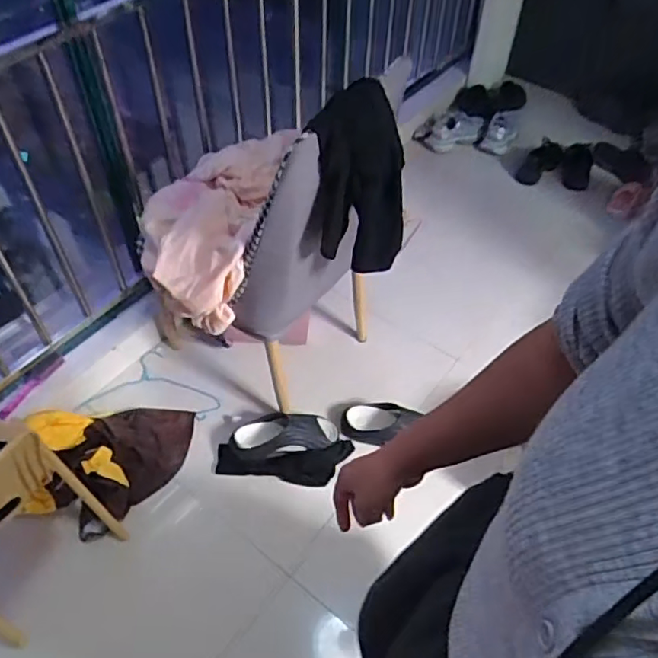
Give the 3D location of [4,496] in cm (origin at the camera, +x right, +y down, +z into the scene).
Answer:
(-59.8, 31.0, 105.6)

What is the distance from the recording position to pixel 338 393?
1.951 metres

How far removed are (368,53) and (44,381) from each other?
1.994 m

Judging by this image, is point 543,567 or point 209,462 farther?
point 209,462

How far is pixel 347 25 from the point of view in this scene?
2443 millimetres

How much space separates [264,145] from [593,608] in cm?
131.7

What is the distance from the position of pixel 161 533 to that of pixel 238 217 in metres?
0.797

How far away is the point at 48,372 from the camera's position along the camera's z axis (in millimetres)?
1571

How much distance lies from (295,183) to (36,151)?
0.768 meters

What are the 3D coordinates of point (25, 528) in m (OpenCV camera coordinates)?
(-0.726, 0.478, 1.368)

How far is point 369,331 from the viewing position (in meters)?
1.866

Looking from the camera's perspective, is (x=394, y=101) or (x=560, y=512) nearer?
(x=560, y=512)

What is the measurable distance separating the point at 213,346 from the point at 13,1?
991mm

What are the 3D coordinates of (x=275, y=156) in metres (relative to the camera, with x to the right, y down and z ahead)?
(-0.124, -0.394, 1.344)

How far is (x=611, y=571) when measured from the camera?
21.8cm

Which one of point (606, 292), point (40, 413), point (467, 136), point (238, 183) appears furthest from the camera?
point (467, 136)

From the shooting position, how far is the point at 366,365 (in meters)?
1.918

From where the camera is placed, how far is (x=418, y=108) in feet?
8.614

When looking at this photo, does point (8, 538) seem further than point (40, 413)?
No

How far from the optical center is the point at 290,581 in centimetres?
140.0

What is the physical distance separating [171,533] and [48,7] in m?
1.195

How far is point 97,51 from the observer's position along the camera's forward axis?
1259 mm

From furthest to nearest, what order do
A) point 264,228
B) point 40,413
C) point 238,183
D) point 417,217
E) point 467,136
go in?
point 467,136 → point 417,217 → point 40,413 → point 238,183 → point 264,228
